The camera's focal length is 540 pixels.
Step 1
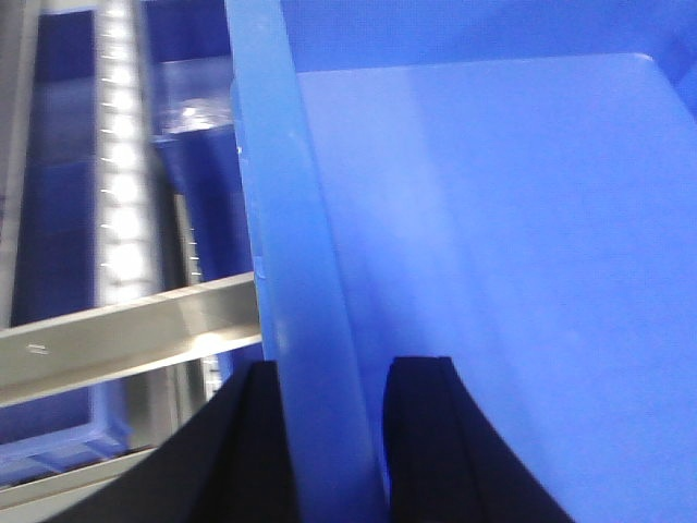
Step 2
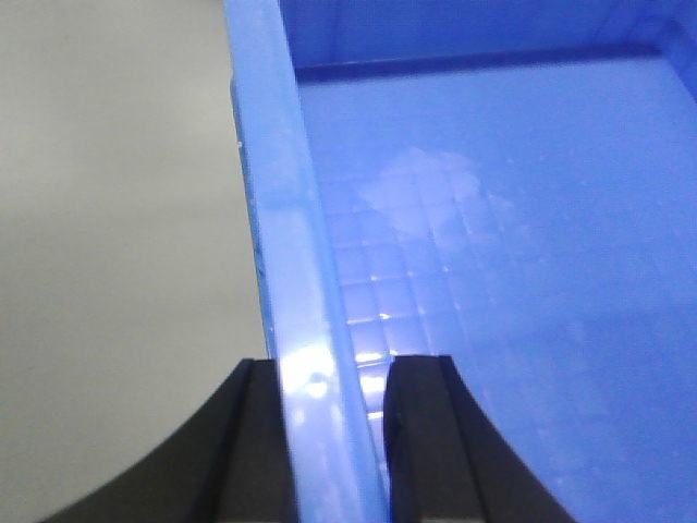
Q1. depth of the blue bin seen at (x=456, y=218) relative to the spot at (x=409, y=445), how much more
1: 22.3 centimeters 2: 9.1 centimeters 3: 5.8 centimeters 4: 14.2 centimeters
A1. 1: 22.3 centimeters

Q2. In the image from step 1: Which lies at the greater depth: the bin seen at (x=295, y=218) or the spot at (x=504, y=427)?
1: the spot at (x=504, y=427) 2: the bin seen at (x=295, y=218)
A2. 1: the spot at (x=504, y=427)

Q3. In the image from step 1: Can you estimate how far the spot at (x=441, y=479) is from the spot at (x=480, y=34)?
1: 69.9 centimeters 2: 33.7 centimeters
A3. 2: 33.7 centimeters

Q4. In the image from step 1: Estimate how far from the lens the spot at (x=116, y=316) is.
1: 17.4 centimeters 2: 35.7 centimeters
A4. 2: 35.7 centimeters

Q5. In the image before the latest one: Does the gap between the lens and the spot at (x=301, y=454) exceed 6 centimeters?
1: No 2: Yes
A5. 2: Yes

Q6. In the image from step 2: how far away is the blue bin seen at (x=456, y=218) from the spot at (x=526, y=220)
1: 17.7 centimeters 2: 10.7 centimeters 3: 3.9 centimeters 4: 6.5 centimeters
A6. 3: 3.9 centimeters

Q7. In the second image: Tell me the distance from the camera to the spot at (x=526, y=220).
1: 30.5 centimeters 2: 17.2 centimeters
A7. 1: 30.5 centimeters

